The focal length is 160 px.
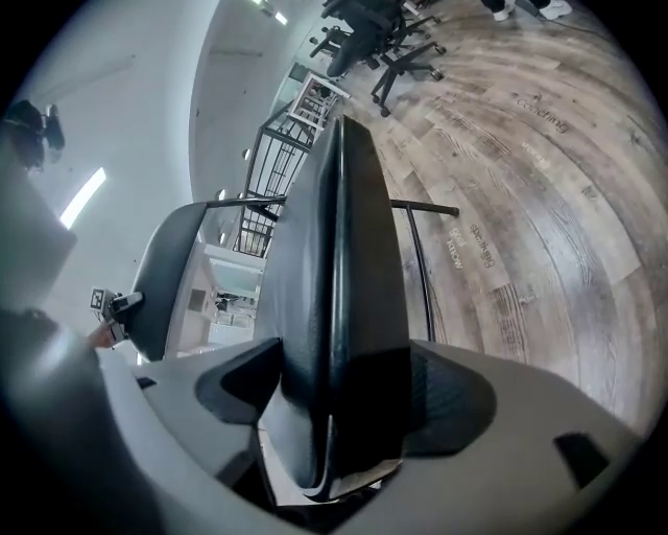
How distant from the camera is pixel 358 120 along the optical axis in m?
1.206

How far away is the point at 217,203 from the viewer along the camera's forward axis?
36.5cm
